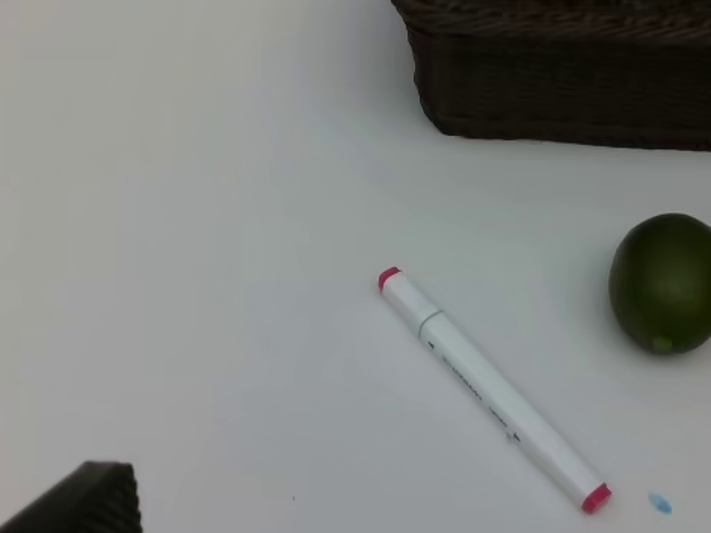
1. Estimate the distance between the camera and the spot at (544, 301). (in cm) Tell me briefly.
Close to 49.2 cm.
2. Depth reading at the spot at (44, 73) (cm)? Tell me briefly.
Roughly 56.9 cm from the viewpoint.
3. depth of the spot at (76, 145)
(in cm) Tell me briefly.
Depth: 53.4 cm.
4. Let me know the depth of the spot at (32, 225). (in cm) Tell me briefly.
It's 49.6 cm away.
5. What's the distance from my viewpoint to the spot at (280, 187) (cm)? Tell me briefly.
Roughly 52.8 cm from the viewpoint.
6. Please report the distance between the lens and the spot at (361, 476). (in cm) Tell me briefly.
Depth: 42.1 cm.
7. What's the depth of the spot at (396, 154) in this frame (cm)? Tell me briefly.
I'd estimate 55.2 cm.
